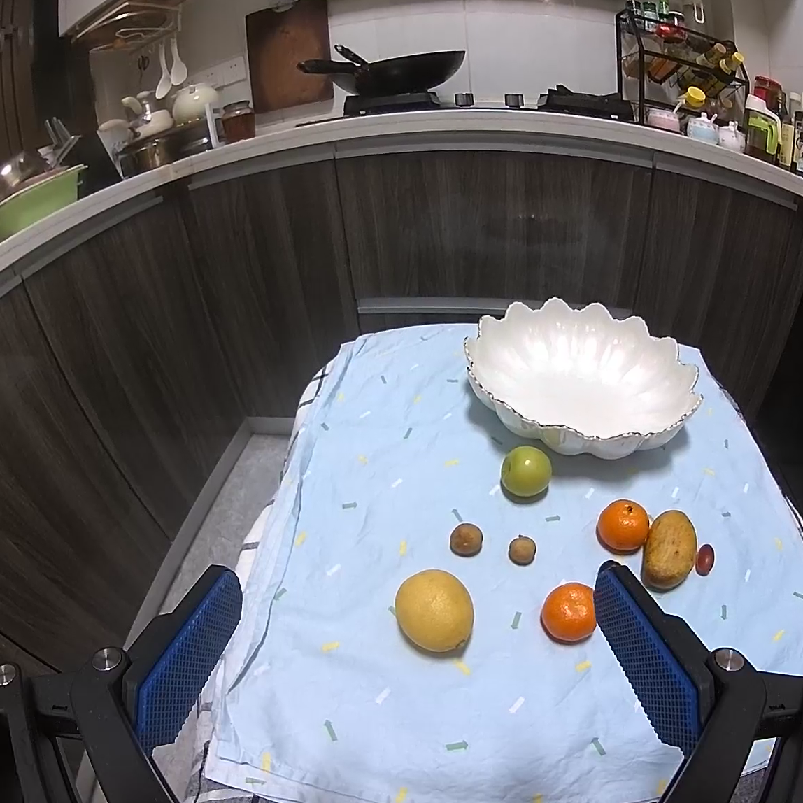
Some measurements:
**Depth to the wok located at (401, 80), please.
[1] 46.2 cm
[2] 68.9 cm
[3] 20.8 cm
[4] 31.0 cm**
[2]

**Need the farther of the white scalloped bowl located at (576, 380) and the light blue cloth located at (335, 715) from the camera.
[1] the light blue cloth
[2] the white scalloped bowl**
[2]

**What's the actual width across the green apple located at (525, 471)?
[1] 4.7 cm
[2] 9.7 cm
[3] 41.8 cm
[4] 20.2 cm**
[1]

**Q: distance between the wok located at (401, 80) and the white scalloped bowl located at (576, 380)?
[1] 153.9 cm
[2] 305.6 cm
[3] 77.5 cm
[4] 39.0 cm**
[3]

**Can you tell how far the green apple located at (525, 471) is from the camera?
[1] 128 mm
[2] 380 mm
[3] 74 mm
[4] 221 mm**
[2]

